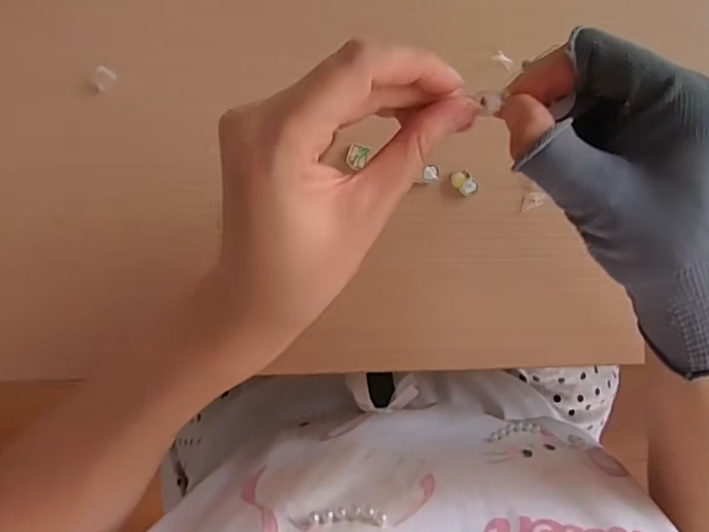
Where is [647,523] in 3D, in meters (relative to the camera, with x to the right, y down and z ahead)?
(0.138, 0.121, 0.246)

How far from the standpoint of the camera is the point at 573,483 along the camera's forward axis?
27.2 cm

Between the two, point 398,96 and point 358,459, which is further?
point 358,459

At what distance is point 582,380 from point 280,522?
1.108 feet

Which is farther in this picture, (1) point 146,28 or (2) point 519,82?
(1) point 146,28

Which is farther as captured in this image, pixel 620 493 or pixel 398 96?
pixel 620 493

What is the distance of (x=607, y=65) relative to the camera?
17.6cm

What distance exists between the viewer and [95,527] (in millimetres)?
280

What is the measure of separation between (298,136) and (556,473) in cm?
22.2

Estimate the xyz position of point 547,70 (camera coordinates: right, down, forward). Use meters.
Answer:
(0.073, -0.074, 0.187)

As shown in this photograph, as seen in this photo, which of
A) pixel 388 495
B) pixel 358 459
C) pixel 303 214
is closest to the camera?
pixel 303 214

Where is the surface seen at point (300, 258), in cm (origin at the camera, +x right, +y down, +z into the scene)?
(-1.8, -0.4, 19.8)

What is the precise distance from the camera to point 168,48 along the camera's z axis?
31.1 centimetres

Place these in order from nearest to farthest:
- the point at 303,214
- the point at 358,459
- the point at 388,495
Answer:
the point at 303,214, the point at 388,495, the point at 358,459

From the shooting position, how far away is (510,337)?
0.974 feet

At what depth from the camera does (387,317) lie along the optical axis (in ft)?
1.011

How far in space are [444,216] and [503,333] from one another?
0.074 metres

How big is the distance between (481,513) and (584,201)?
152mm

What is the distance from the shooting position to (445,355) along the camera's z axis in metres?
0.311

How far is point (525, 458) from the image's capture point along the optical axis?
0.291 metres

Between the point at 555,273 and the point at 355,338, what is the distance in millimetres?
116

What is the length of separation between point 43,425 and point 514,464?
0.746ft

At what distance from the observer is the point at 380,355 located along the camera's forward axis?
31.2cm
